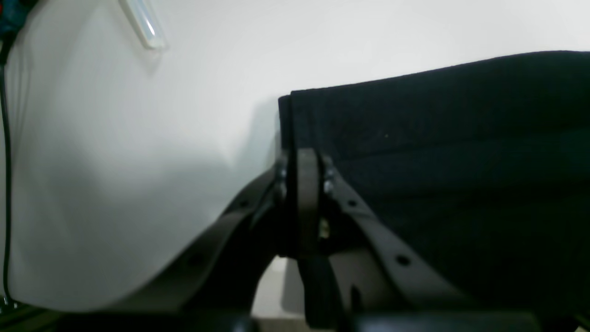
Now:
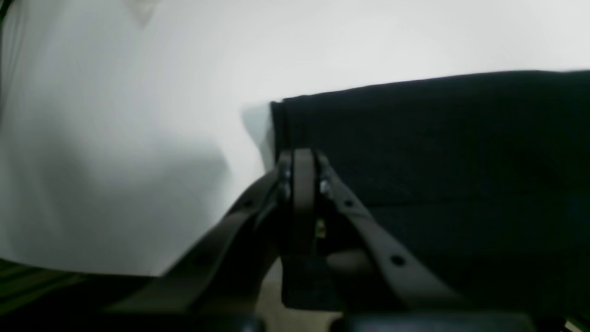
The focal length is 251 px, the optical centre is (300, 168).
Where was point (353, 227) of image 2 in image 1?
on the gripper
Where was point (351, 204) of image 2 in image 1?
on the gripper
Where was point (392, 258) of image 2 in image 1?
on the gripper
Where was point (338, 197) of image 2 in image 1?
on the gripper
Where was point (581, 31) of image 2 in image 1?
out of view
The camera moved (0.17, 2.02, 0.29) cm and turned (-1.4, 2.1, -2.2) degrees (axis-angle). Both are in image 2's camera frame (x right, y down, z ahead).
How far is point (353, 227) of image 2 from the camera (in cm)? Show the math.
Match in image 1: it moves with the camera, so can't triangulate
Estimated depth ≈ 7.6 cm
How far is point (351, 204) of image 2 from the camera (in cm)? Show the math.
Match in image 1: it moves with the camera, so can't triangulate
Estimated depth ≈ 8.8 cm
